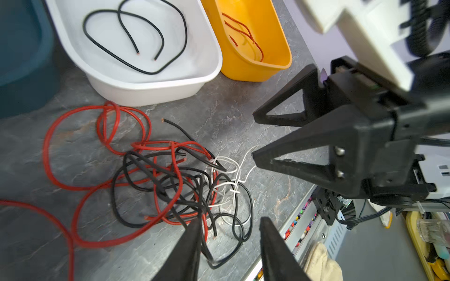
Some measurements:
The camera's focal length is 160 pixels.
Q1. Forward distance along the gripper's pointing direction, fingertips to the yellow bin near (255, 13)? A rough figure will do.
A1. Close to 40 cm.

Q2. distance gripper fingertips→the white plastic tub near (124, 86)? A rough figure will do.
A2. The gap is 14 cm.

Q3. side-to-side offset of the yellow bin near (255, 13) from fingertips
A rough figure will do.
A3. 7 cm right, roughly.

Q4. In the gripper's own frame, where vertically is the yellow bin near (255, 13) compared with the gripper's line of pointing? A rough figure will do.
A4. Nudge it 17 cm up.

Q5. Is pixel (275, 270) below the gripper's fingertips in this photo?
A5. Yes.

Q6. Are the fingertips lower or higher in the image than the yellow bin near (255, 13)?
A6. In the image, the fingertips appear lower than the yellow bin near (255, 13).

